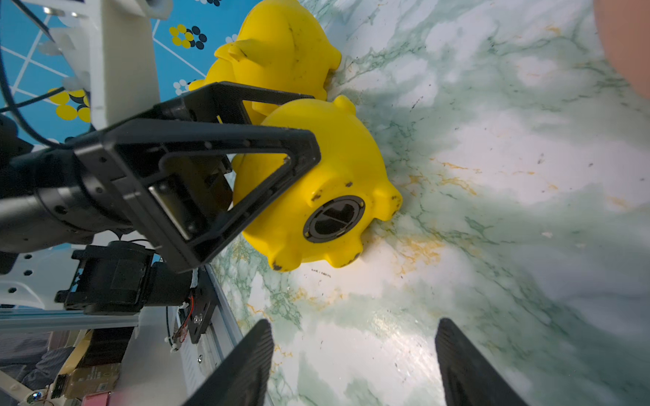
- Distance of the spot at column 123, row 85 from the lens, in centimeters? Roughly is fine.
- Around 14cm.
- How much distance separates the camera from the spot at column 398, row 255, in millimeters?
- 173mm, roughly.
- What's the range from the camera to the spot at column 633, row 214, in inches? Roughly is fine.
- It's 4in away.
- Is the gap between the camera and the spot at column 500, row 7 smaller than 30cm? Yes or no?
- Yes.
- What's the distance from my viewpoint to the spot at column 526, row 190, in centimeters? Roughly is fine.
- It's about 13cm away.
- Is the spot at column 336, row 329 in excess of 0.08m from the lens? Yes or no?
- Yes.
